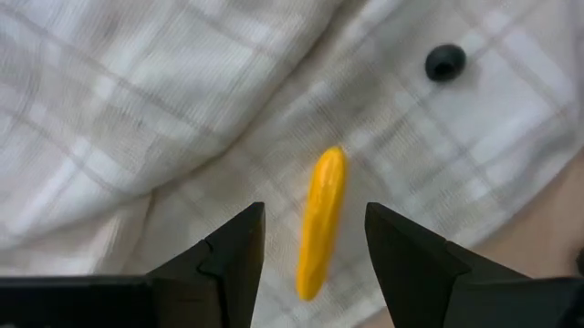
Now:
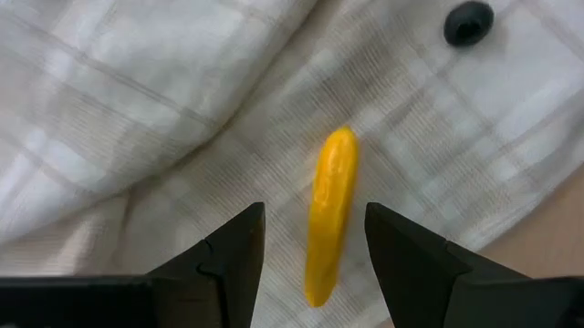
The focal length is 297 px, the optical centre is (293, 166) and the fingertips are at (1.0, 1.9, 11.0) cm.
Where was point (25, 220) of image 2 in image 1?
[66, 213]
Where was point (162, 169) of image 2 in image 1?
[181, 175]
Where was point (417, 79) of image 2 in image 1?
[402, 107]
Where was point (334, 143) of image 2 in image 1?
[327, 159]
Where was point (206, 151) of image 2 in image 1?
[218, 162]
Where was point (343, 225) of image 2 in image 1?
[332, 230]
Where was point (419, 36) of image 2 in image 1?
[403, 71]
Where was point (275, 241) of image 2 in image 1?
[273, 243]
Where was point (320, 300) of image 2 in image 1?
[310, 295]
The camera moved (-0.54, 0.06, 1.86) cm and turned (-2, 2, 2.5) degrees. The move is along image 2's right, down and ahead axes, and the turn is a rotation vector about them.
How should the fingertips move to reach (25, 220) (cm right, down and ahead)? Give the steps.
Match in image 1: (66, 213)
Lens distortion: small
Without the rotation = (66, 213) rotated by (2, -2, -2.5) degrees = (53, 214)
Disparity in x = 53 - 25 = 28 px
Pixels from centre = 53 - 293 = -240 px
Depth = (focal length · move right - pixels from centre · move ahead) / disparity = (297 · (-0.54) - (-240) · 1.86) / 28 = (-160.38 - (-446.4)) / 28 = 286.02 / 28 = 10.2 cm
Right of the camera ≈ -9.4 cm
Down from the camera ≈ 1.9 cm
From the fingertips = (right, down, depth) - fingertips = (-9.4, 1.9, 10.2) - (1.0, 1.9, 11.0) = (-10.4, 0.0, -0.8) cm
Between the fingers? no
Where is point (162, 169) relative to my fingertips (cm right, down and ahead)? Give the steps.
Match in image 1: (181, 175)
Lens distortion: small
Without the rotation = (181, 175) rotated by (2, -2, -2.5) degrees = (169, 170)
Disparity in x = 169 - 162 = 7 px, too small to triangulate
Estimated depth ≈ 10.4 cm
Right of the camera = (x - centre x) · depth / focal length = (162 - 293) · 10.4 / 297 = -4.6 cm
Down from the camera = (y - centre y) · depth / focal length = (169 - 166) · 10.4 / 297 = 0.1 cm
From the fingertips = (right, down, depth) - fingertips = (-4.6, 0.1, 10.4) - (1.0, 1.9, 11.0) = (-5.6, -1.8, -0.6) cm
Between the fingers? no
